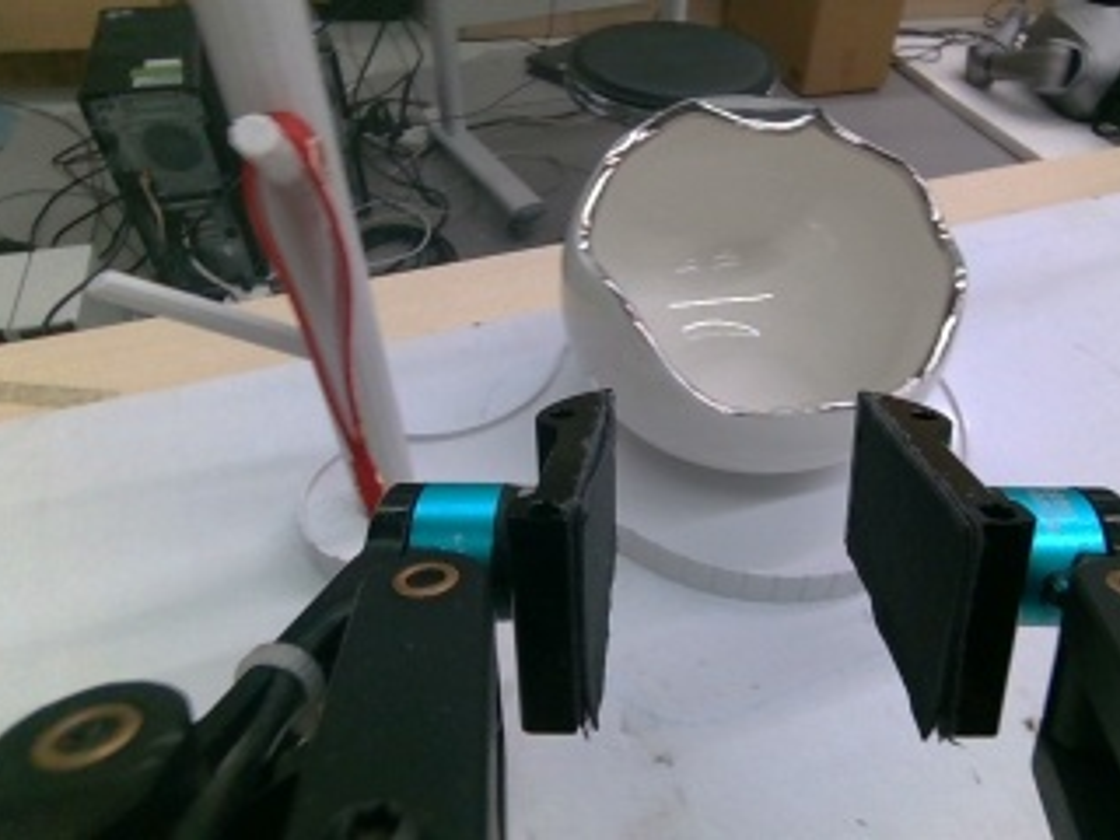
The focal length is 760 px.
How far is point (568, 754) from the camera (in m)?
0.215
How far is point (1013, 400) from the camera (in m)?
0.337
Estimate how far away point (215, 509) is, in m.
0.264
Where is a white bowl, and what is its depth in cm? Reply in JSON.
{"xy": [768, 271], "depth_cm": 30.8}
